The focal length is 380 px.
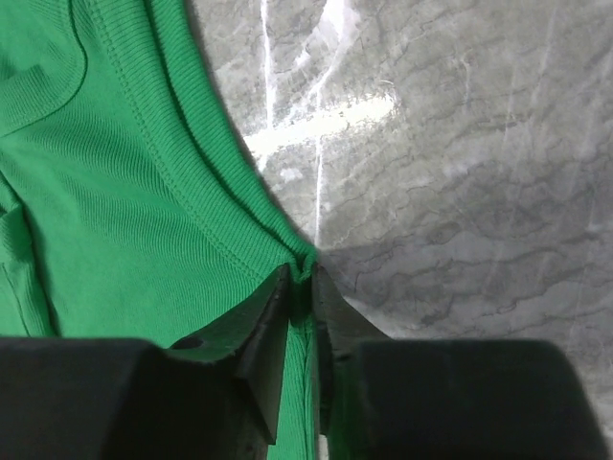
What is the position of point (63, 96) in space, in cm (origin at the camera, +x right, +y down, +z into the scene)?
(-12.0, -6.3, 17.9)

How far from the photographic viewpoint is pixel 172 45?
146 mm

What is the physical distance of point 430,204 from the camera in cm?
12.5

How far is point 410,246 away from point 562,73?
0.07 m

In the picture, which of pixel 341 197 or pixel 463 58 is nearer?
pixel 463 58

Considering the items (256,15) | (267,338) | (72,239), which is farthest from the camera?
(72,239)

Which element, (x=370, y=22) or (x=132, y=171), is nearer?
(x=370, y=22)

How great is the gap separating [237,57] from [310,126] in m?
0.04

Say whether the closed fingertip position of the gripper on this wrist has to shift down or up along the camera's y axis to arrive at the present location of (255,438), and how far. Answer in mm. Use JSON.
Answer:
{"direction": "down", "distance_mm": 25}

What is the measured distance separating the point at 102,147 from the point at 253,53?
0.303ft

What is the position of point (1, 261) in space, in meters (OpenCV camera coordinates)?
(-0.189, 0.020, 0.224)

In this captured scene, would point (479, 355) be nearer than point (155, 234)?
Yes

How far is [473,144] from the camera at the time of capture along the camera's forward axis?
115 millimetres

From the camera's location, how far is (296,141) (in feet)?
0.45

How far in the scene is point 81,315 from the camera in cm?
23.2

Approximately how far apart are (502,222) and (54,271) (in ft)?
0.81

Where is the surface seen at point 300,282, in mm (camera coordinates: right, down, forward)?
(-6, 22, 151)

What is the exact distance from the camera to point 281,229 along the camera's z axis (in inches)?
5.94

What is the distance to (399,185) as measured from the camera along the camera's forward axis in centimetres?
12.8

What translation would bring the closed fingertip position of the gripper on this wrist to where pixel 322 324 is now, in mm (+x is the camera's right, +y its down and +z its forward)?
(7, 4, -61)

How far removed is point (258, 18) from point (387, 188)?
0.07 m

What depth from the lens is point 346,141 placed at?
13.0cm

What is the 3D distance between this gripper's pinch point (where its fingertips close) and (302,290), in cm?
0.8

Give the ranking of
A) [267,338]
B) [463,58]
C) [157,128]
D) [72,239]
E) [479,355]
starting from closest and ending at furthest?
1. [479,355]
2. [267,338]
3. [463,58]
4. [157,128]
5. [72,239]

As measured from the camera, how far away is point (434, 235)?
0.13m

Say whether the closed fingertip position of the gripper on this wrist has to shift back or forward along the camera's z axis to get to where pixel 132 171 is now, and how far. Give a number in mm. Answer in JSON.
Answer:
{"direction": "forward", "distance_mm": 24}

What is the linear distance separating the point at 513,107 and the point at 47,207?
0.23 metres
